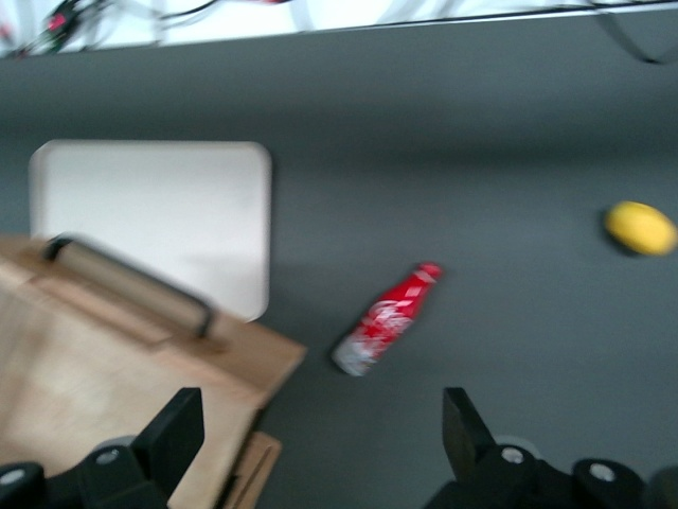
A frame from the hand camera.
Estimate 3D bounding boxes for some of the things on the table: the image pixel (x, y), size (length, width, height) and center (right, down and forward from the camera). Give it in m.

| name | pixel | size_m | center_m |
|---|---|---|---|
| red bottle | [394, 311] | [0.195, 0.054, 0.042] | [0.070, 0.087, 0.581] |

